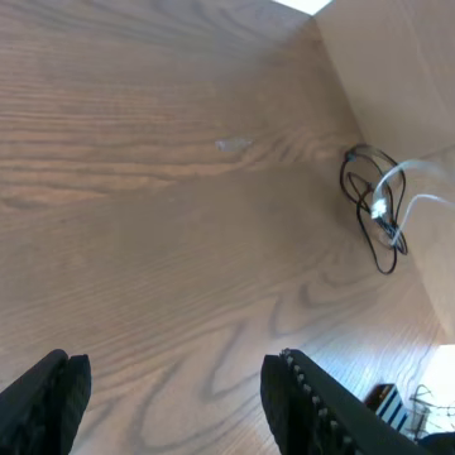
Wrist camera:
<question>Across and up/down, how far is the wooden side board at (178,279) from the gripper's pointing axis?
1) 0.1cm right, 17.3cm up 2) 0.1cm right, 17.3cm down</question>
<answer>2</answer>
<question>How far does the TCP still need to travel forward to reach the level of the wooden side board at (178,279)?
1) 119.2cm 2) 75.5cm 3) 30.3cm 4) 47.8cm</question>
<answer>3</answer>
